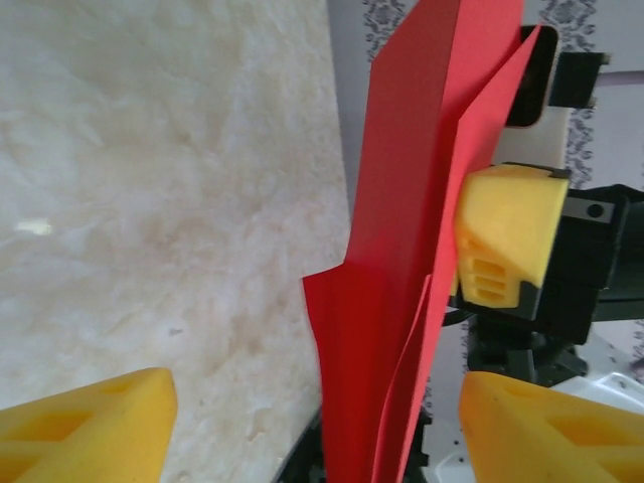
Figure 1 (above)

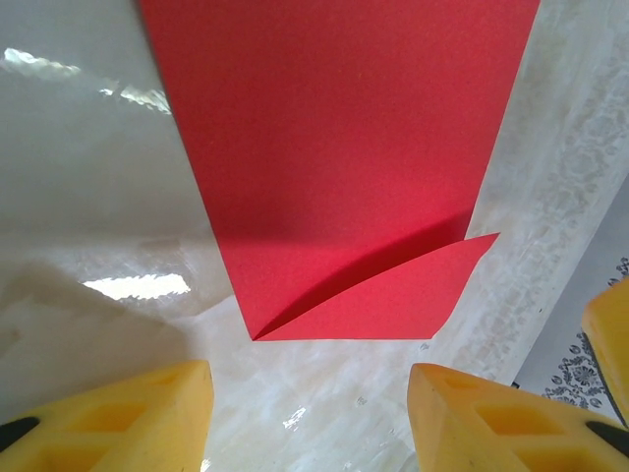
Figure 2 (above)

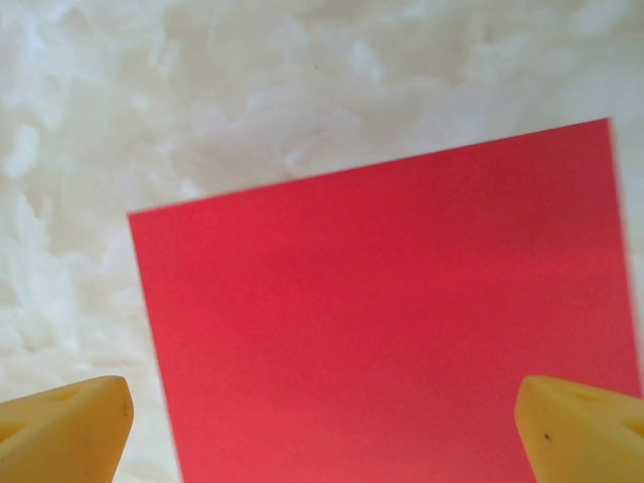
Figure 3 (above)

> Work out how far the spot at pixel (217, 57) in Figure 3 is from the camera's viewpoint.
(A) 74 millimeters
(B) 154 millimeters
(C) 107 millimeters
B
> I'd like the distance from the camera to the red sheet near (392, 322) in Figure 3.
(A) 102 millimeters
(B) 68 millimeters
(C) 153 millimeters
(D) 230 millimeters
C
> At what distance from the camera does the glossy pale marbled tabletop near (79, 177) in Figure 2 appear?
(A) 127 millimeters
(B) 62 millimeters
B
